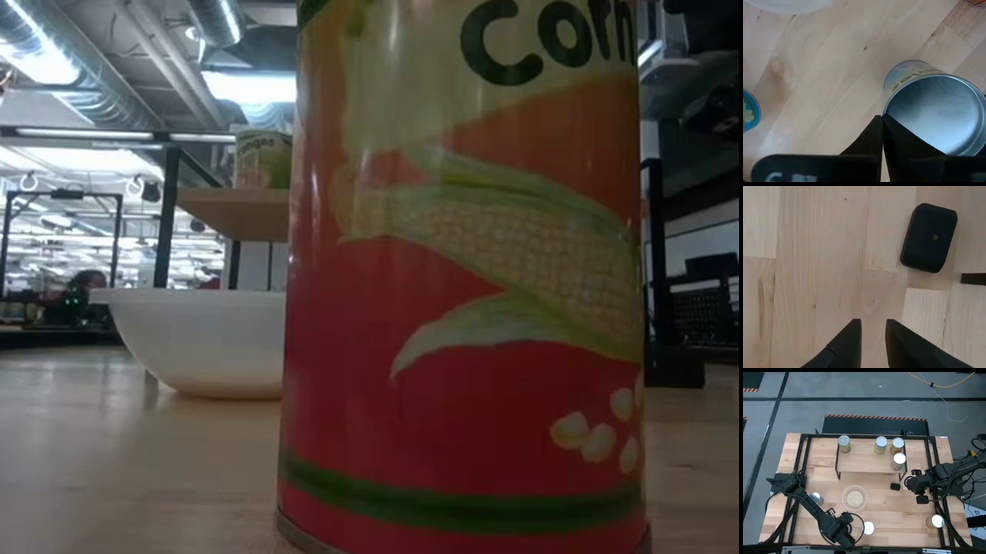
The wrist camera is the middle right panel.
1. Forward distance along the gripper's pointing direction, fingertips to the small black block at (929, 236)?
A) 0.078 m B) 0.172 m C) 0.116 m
C
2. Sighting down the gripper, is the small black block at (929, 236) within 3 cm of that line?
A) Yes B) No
B
